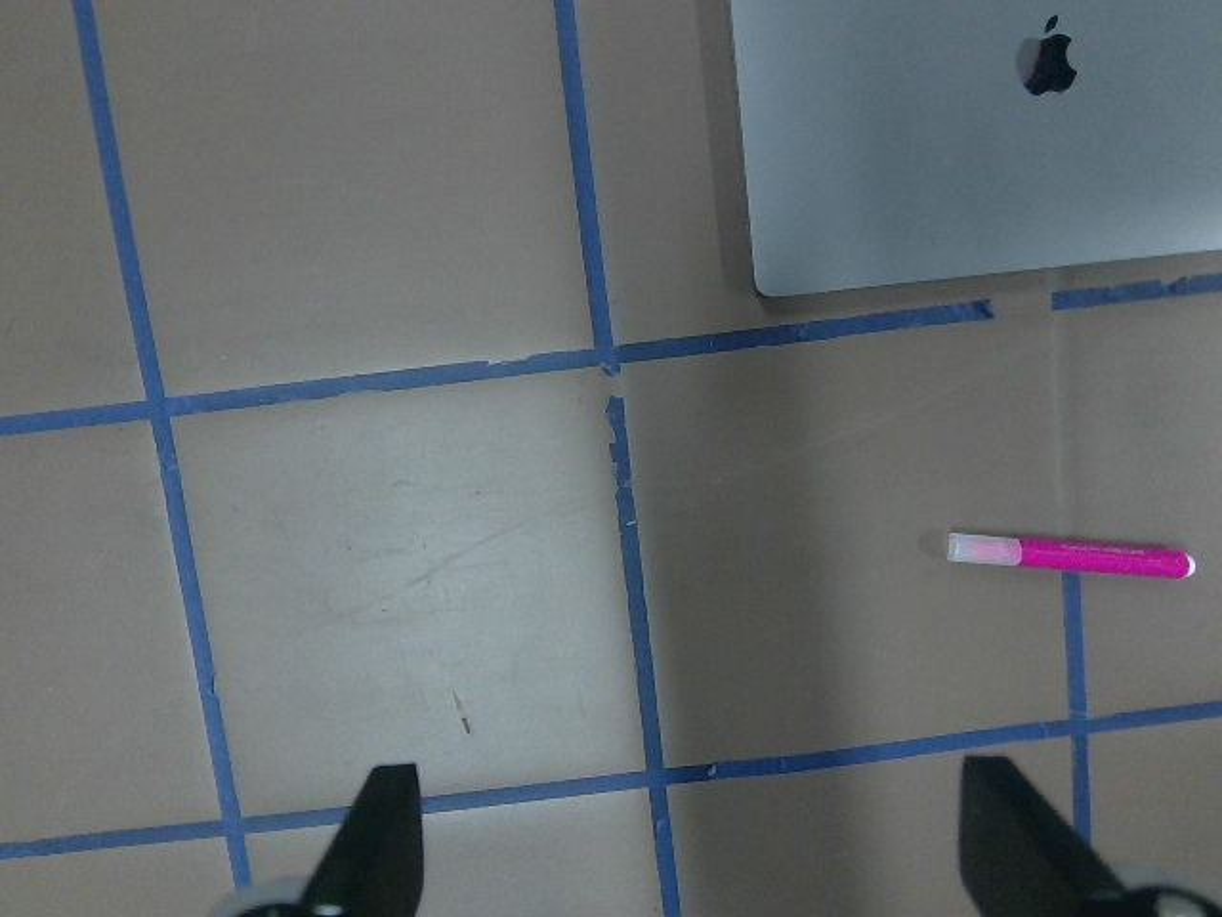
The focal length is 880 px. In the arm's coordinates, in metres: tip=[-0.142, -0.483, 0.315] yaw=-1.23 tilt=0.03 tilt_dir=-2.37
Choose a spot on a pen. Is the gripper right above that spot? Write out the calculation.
Pen: pixel (1070, 554)
Where the gripper would land: (633, 491)
Offset right in the image: about 0.237 m
Offset up in the image: about -0.036 m
Image right, in the arm's axes = (cos(yaw), sin(yaw)) = (cos(-1.23), sin(-1.23)) = (0.334, -0.942)
Image up, in the arm's axes = (-sin(yaw), cos(yaw)) = (0.942, 0.334)
Move = offset right * image right + offset up * image up = 0.237 * (0.334, -0.942) + (-0.036) * (0.942, 0.334) = (0.045, -0.235) m
Target = tip + move = (-0.142, -0.483) + (0.045, -0.235) = (-0.097, -0.718) m
Distance to move = sqrt(0.045^2 + (-0.235)^2) = 0.239 m
Lined up (within 0.02 m)? 0.239 >= 0.02, so no
